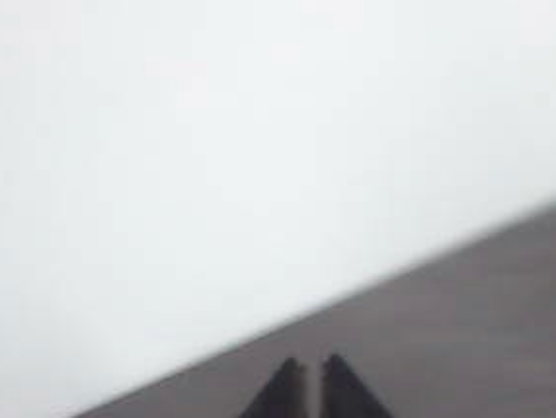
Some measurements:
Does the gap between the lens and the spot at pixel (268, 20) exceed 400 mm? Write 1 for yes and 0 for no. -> 1
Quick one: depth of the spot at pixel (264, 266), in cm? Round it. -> 79 cm
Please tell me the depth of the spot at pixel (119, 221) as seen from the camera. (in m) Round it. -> 0.72 m
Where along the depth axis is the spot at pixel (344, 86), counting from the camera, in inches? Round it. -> 30 in
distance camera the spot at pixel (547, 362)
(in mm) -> 704 mm
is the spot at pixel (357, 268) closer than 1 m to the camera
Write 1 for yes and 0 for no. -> 1
